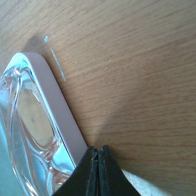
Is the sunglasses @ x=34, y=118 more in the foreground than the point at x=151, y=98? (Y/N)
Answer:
N
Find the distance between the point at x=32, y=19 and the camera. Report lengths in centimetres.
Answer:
11.0 cm from the camera.
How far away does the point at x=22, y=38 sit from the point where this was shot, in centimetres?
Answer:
Looks like 12.3 cm.
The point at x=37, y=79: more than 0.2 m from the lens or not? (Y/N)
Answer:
N
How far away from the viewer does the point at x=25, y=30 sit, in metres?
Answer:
Roughly 0.118 m.
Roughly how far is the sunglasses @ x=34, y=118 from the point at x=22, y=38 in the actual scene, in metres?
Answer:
~0.063 m
